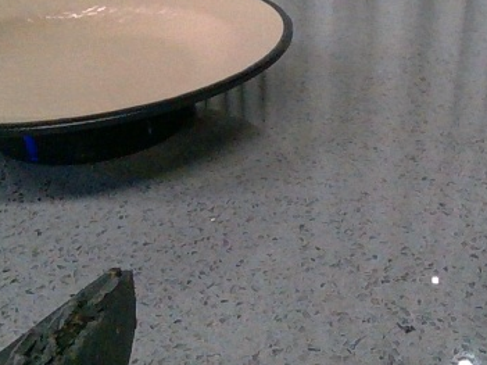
Does the end effector need a leftward or rightward shift to align with the plate near (56, 52)?
Answer:
Left.
